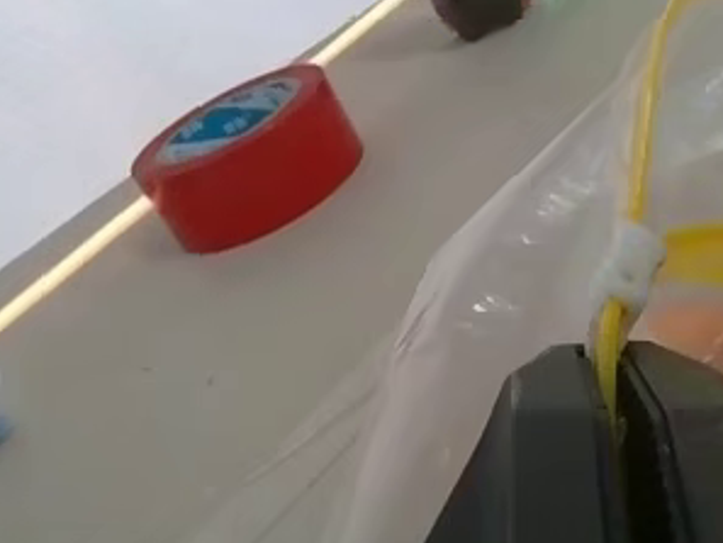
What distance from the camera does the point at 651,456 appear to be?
73 mm

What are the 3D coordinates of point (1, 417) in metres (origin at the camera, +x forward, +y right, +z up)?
(0.406, -0.142, -0.059)

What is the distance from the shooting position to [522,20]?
0.557 metres

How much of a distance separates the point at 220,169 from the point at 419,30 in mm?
230

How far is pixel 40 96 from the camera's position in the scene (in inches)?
30.72

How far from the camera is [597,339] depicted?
0.093 metres

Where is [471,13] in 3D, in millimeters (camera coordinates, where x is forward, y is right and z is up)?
(552, 63, 148)

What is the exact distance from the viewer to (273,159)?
458 millimetres

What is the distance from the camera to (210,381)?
1.193ft

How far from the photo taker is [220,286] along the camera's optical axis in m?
0.438

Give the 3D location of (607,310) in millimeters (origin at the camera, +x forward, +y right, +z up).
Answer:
(94, 25, -4)

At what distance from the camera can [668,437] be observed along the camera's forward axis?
7.2 centimetres

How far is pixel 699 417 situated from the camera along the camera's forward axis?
0.074 m
